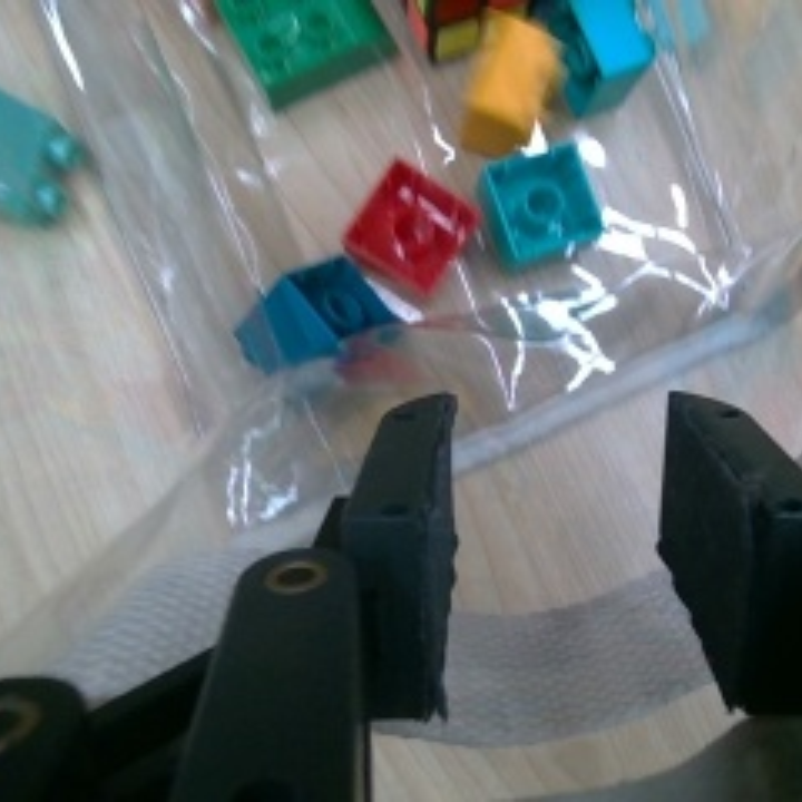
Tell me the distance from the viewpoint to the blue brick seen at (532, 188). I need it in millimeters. 232 mm.
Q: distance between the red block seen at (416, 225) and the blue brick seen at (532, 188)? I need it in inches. 1.6 in.
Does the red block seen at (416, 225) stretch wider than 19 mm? Yes.
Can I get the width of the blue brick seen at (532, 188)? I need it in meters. 0.035 m.
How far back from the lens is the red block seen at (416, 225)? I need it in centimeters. 22.0 cm.
